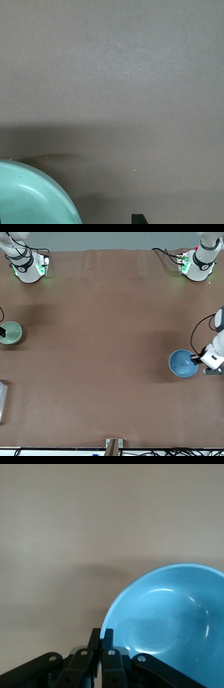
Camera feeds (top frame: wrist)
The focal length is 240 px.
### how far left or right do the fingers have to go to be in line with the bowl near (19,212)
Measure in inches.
1.7 inches to the left.

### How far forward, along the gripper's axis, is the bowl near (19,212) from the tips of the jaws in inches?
1.6 inches.

